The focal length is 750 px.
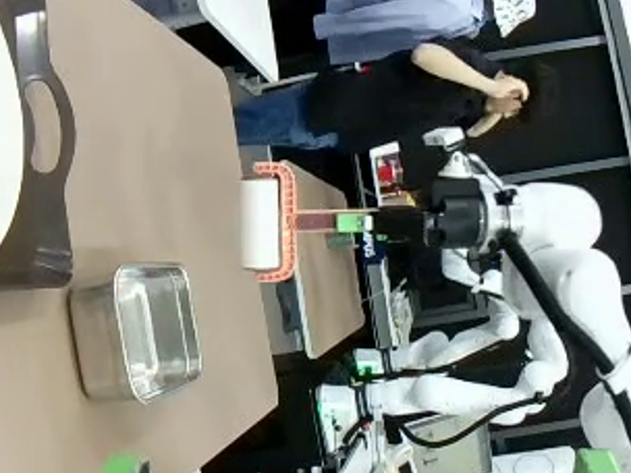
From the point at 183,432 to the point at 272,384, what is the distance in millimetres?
413

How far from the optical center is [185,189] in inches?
40.12

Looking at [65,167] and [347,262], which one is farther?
[347,262]

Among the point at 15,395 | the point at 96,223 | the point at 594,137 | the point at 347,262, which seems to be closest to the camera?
the point at 15,395

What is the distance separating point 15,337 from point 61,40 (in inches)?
12.36

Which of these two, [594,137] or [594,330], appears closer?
[594,330]

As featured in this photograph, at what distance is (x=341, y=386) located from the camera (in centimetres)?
227.0

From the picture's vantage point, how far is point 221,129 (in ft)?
4.043

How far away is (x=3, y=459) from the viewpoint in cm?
50.8

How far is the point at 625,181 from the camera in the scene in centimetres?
457.0

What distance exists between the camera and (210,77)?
121.5 centimetres

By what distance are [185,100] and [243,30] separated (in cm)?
54.1

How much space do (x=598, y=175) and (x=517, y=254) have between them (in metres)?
4.074

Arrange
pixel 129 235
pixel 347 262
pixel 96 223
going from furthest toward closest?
pixel 347 262 > pixel 129 235 > pixel 96 223

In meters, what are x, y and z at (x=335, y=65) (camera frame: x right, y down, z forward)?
(0.075, -0.686, 2.971)

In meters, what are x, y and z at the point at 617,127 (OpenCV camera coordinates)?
(1.953, -0.720, 4.604)

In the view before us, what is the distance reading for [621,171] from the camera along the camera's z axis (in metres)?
4.585

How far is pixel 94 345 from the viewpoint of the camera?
0.637 meters

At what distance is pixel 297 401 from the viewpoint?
2058mm

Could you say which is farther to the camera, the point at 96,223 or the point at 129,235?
the point at 129,235

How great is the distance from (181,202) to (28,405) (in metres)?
0.468

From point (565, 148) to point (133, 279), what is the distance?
4418 millimetres

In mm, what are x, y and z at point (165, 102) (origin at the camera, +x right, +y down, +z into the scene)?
(-202, -179, 987)
